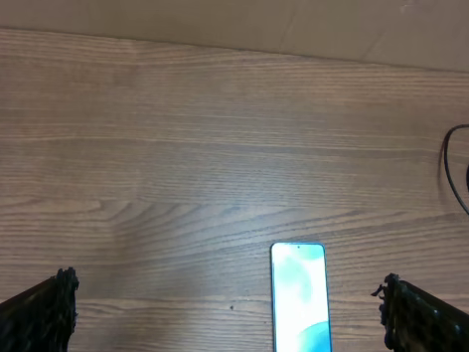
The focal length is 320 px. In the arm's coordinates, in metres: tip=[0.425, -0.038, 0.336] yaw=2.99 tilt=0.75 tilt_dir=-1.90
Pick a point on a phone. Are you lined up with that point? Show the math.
Phone: pixel (298, 262)
Spot straight below the gripper: (187, 277)
Error right in the image ~ 0.148 m
Error up in the image ~ 0.020 m
Image right, in the arm's axes = (cos(yaw), sin(yaw)) = (cos(2.99), sin(2.99)) = (-0.989, 0.151)
Image up, in the arm's axes = (-sin(yaw), cos(yaw)) = (-0.151, -0.989)
Move = error right * image right + error up * image up = 0.148 * (-0.989, 0.151) + 0.020 * (-0.151, -0.989) = (-0.149, 0.003) m
Target = tip + move = (0.425, -0.038) + (-0.149, 0.003) = (0.276, -0.035) m
Distance to move = sqrt((-0.149)**2 + 0.003**2) = 0.149 m
Lined up (within 0.02 m)? 0.149 >= 0.02, so no
